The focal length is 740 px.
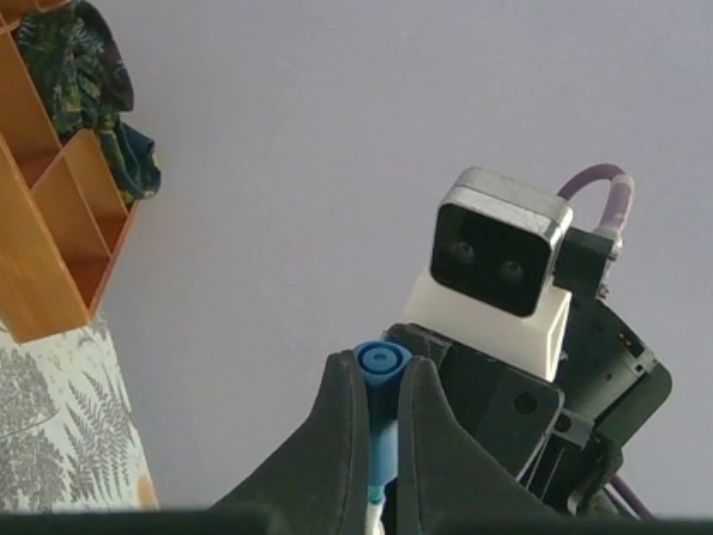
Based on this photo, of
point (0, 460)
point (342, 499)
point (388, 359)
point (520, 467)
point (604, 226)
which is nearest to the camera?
point (342, 499)

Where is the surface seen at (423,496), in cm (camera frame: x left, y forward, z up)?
(-0.7, 7.9, -2.5)

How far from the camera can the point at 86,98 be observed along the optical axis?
1.793ft

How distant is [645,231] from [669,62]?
0.17 m

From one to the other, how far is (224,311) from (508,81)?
1.188 ft

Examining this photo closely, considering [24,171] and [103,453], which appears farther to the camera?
[103,453]

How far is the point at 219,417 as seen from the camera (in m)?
0.72

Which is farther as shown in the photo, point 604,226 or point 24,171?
point 24,171

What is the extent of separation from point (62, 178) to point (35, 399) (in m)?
0.15

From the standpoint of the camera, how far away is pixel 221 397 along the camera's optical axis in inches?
28.43

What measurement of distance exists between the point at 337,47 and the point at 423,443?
2.233 ft

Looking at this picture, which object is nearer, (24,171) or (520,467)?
(520,467)

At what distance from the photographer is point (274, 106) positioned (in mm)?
731

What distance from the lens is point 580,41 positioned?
0.73m

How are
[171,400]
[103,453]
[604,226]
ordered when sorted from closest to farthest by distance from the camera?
[604,226] < [103,453] < [171,400]

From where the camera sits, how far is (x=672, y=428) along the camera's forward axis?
711 mm

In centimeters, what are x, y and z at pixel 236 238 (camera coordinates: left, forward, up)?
(11.5, 72.7, 2.8)

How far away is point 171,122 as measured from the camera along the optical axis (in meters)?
0.73

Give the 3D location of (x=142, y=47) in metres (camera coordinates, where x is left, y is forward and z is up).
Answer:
(0.207, 0.731, 0.214)

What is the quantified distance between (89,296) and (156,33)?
34.2 cm

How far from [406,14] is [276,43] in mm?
132

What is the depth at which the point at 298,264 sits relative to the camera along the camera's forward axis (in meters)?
0.73

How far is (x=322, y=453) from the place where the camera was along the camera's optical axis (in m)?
0.09
